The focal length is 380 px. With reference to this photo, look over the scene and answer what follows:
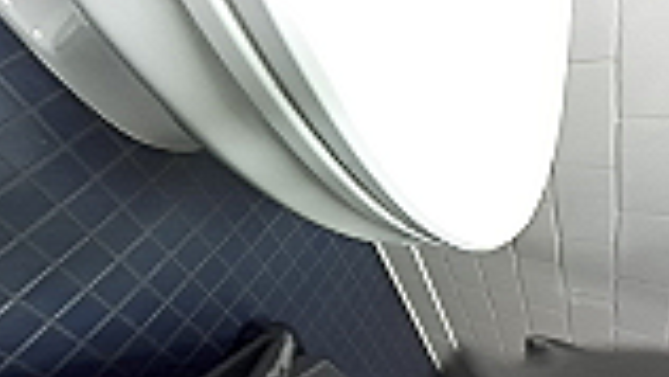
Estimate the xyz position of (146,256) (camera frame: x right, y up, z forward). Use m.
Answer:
(-0.275, -0.099, 0.549)

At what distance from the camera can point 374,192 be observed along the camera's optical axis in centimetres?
18.9

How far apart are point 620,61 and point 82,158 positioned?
0.615 meters

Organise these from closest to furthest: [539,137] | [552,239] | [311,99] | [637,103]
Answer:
[311,99] < [539,137] < [637,103] < [552,239]

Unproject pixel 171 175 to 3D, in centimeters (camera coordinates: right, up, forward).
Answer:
(-24.6, 1.9, 57.1)

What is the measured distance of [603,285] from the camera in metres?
0.547

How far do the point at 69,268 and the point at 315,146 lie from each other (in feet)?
1.550

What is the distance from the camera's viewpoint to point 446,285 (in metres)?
0.776

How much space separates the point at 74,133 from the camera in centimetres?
48.0

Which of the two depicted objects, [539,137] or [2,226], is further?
[2,226]

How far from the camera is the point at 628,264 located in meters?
0.498

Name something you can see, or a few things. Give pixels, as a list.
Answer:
- bowl [133,91]

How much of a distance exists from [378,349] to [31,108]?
900mm

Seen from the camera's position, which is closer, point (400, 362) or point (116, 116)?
point (116, 116)

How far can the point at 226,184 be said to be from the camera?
2.102 feet

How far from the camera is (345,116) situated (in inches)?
6.23

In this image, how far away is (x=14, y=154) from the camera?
1.435 ft

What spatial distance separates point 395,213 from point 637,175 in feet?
1.234
